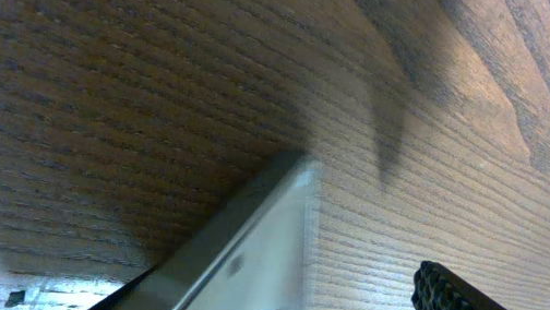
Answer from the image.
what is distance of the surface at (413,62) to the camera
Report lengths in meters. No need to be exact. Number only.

0.10

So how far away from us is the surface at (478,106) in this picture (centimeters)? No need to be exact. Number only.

12

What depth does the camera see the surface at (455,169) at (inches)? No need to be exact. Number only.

5

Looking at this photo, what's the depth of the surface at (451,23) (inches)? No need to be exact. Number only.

4

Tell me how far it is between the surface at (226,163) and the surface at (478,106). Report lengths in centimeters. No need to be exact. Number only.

9

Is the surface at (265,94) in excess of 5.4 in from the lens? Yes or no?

no

